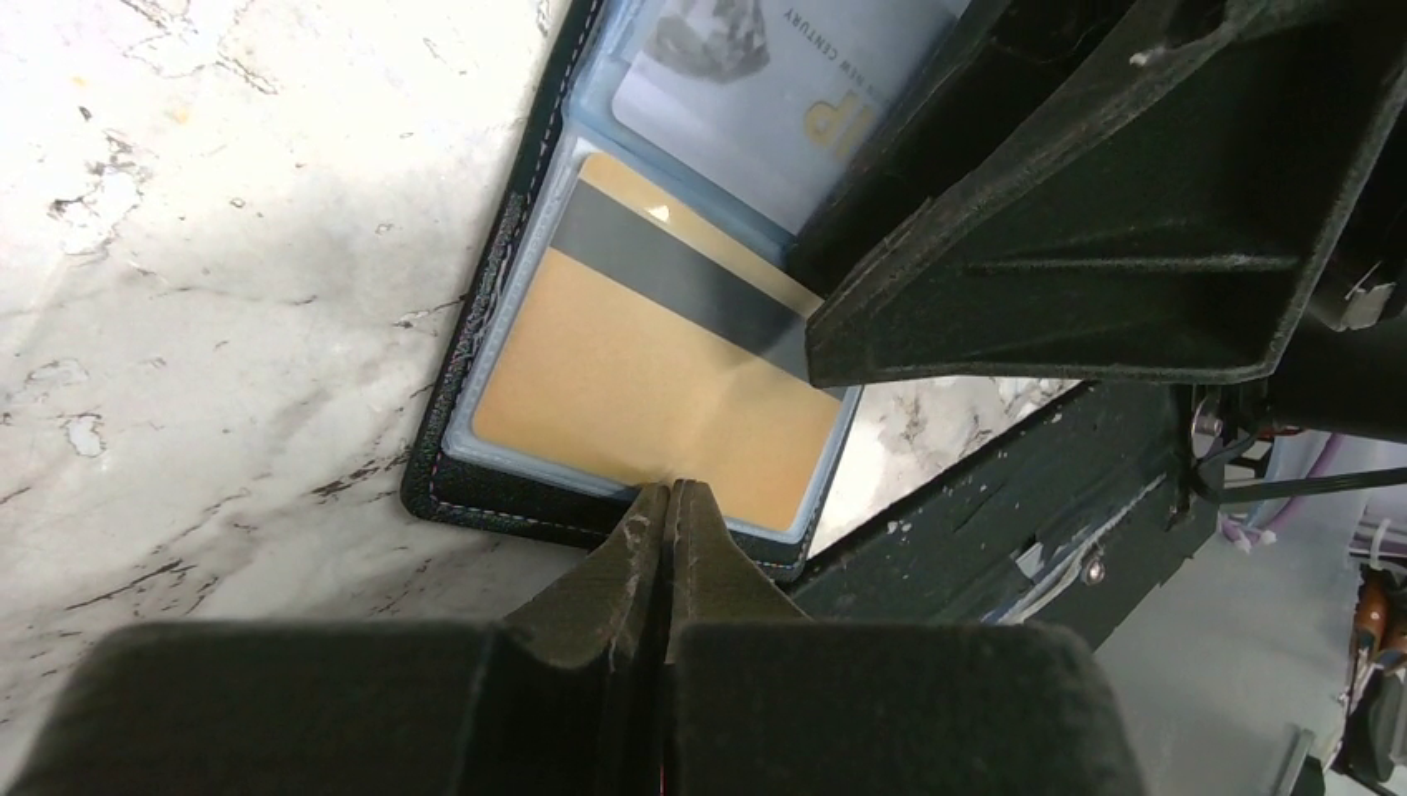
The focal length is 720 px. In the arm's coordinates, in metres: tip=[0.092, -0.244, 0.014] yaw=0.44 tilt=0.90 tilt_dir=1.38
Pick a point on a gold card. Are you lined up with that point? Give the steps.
Gold card: at (647, 390)
Spot straight below the gripper: (655, 488)
Gap right in the image ≈ -0.005 m
Gap up in the image ≈ 0.023 m
Image right, in the arm's axes = (cos(yaw), sin(yaw)) = (cos(0.44), sin(0.44)) = (0.905, 0.426)
Image up, in the arm's axes = (-sin(yaw), cos(yaw)) = (-0.426, 0.905)
Move = gap right × image right + gap up × image up = -0.005 × (0.905, 0.426) + 0.023 × (-0.426, 0.905) = (-0.014, 0.019) m
Target = tip + move = (0.092, -0.244) + (-0.014, 0.019) = (0.078, -0.225) m
Distance to move = √((-0.014)² + 0.019²) = 0.024 m
Lined up (within 0.02 m)? 0.024 ≥ 0.02, so no
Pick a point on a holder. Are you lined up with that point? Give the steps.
Holder: at (491, 491)
Spot straight below the gripper: (655, 488)
Gap right in the image ≈ -0.036 m
Gap up in the image ≈ 0.007 m
Image right, in the arm's axes = (cos(yaw), sin(yaw)) = (cos(0.44), sin(0.44)) = (0.905, 0.426)
Image up, in the arm's axes = (-sin(yaw), cos(yaw)) = (-0.426, 0.905)
Move = gap right × image right + gap up × image up = -0.036 × (0.905, 0.426) + 0.007 × (-0.426, 0.905) = (-0.036, -0.009) m
Target = tip + move = (0.092, -0.244) + (-0.036, -0.009) = (0.056, -0.253) m
Distance to move = √((-0.036)² + (-0.009)²) = 0.037 m
Lined up (within 0.02 m)? 0.037 ≥ 0.02, so no
